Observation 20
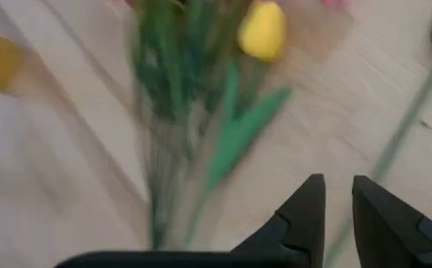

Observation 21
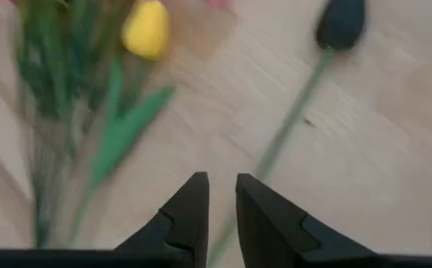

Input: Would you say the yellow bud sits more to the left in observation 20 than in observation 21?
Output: no
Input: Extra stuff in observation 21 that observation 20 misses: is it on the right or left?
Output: right
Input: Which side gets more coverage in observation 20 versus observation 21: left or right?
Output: left
